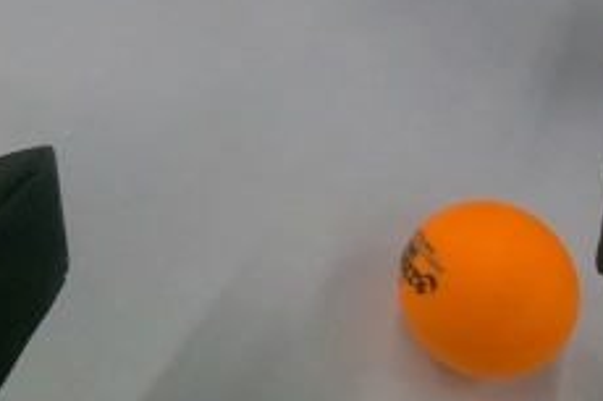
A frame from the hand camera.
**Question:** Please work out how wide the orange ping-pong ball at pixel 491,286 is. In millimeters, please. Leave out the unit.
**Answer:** 38

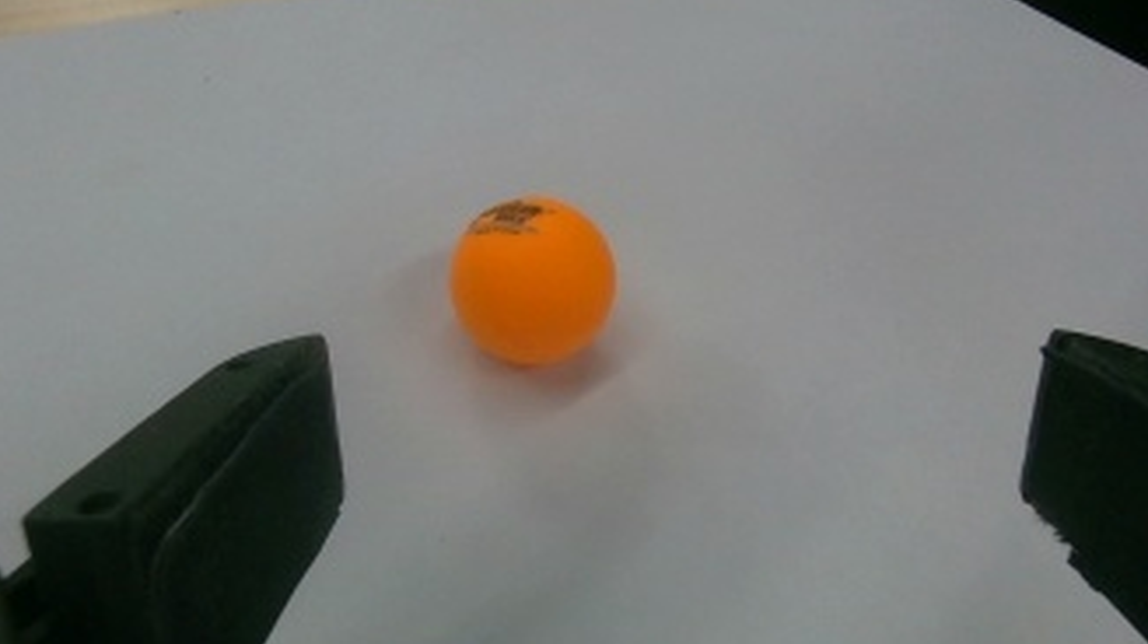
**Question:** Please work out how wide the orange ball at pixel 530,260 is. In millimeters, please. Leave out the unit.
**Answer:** 37

